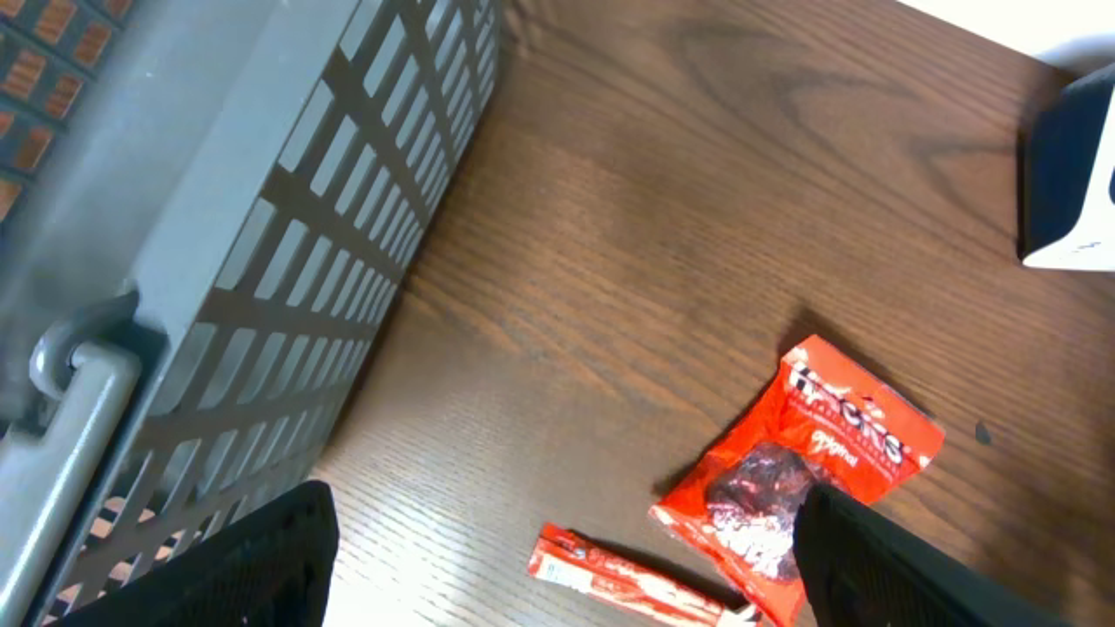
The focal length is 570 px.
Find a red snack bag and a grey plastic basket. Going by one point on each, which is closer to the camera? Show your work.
Red snack bag: pixel (830, 429), depth ≈ 34.6 cm
Grey plastic basket: pixel (230, 199), depth ≈ 11.9 cm
Compare the depths: 11.9 < 34.6
Answer: grey plastic basket
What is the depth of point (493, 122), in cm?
39.8
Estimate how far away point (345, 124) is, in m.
0.175
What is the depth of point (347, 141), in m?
0.181
